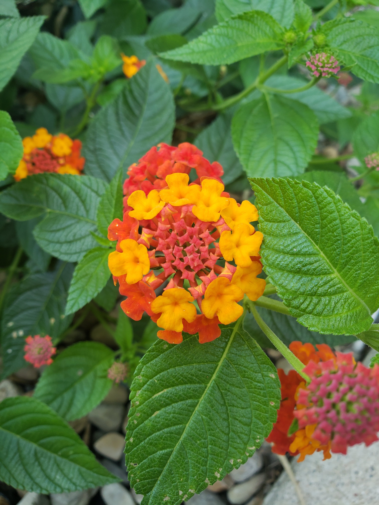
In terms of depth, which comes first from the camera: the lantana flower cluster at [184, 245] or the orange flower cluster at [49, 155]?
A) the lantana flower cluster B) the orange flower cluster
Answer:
A
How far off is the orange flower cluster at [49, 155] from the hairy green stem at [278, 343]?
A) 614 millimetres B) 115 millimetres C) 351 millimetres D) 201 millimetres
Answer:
B
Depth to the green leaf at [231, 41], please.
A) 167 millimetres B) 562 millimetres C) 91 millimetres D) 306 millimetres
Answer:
A
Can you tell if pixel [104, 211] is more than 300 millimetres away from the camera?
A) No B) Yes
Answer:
A
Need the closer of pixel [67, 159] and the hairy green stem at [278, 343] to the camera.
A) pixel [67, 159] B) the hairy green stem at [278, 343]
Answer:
B
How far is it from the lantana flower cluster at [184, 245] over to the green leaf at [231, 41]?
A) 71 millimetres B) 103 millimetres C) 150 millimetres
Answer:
A
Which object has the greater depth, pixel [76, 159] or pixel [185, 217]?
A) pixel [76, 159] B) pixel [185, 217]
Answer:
A
